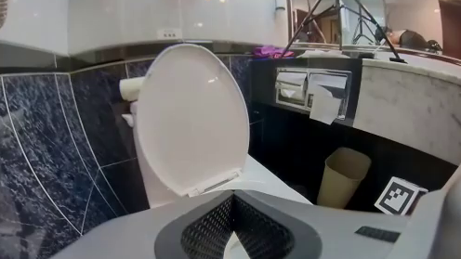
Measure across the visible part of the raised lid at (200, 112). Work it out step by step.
Actual size ≈ 34.4 cm
Opposite edges: (139, 141), (241, 94)
Size in the image = √((241 − 139)² + (141 − 94)²) = 112 px
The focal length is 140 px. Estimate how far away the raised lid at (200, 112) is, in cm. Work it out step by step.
Depth = focal length × actual size / size in the image = 140 × 34.4 / 112 = 43.0 cm
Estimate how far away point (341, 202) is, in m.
0.55
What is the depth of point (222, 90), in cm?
45.7
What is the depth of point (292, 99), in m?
0.57
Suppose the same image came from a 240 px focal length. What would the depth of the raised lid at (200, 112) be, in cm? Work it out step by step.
Depth = focal length × actual size / size in the image = 240 × 34.4 / 112 = 73.7 cm
